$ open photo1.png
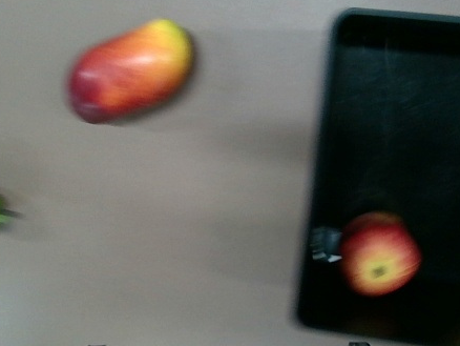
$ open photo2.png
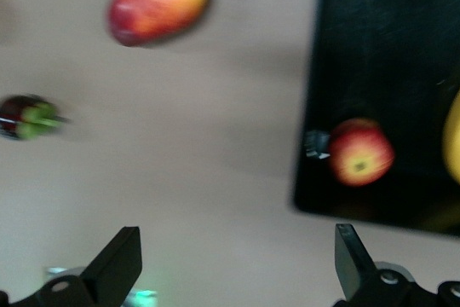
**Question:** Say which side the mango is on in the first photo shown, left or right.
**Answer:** Left.

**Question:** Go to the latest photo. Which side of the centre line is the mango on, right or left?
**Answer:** Left.

